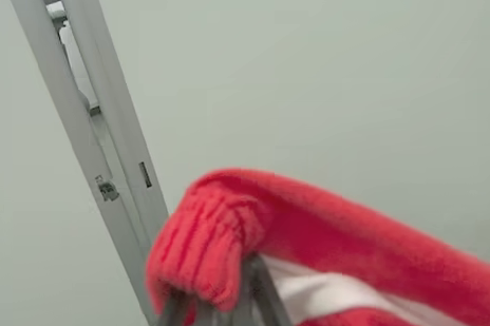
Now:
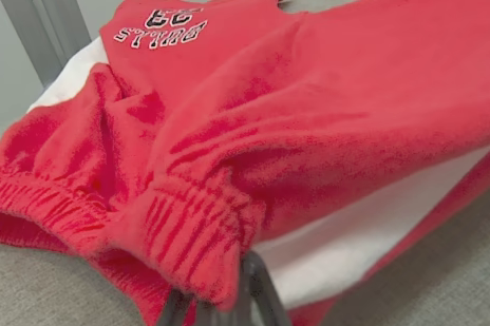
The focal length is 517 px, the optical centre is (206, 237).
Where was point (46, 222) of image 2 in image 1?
out of view
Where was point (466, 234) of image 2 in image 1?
out of view
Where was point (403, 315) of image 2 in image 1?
out of view
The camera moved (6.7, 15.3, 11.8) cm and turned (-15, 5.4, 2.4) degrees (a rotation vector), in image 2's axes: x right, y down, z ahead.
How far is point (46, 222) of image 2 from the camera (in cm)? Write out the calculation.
Same point in image 1: out of view, so can't triangulate
Depth by eye ≈ 19.4 cm
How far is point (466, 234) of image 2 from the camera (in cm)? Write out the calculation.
Same point in image 1: out of view, so can't triangulate
Depth by eye ≈ 19.1 cm
